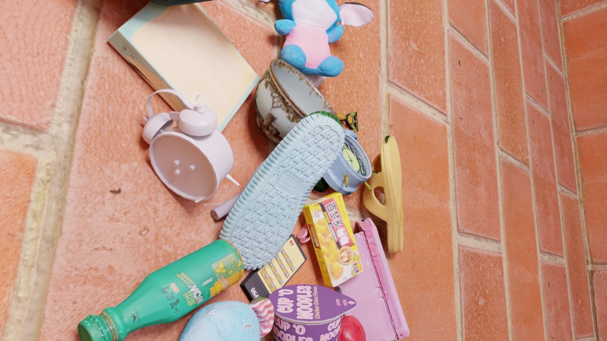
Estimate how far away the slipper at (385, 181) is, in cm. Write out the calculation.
Edges: (386, 135), (391, 253)
Actual span parallel to the image plane ≈ 24.7 cm
Span in pixels = sqrt((391 - 386)^2 + (253 - 135)^2) = 118 px
Focal length ≈ 440 px
Depth = focal length * actual span / span in pixels = 440 * 24.7 / 118 = 92.1 cm
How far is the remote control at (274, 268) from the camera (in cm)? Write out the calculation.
Edges: (247, 297), (301, 247)
Actual span parallel to the image plane ≈ 12.1 cm
Span in pixels = sqrt((301 - 247)^2 + (297 - 247)^2) = 74 px
Depth = focal length * actual span / span in pixels = 440 * 12.1 / 74 = 71.9 cm
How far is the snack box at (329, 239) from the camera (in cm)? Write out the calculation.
Edges: (321, 198), (344, 282)
Actual span parallel to the image plane ≈ 15.5 cm
Span in pixels = sqrt((344 - 321)^2 + (282 - 198)^2) = 87 px
Depth = focal length * actual span / span in pixels = 440 * 15.5 / 87 = 78.4 cm
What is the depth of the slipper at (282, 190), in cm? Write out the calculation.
Edges: (336, 118), (244, 268)
Actual span parallel to the image plane ≈ 26.7 cm
Span in pixels = sqrt((336 - 244)^2 + (268 - 118)^2) = 176 px
Depth = focal length * actual span / span in pixels = 440 * 26.7 / 176 = 66.8 cm
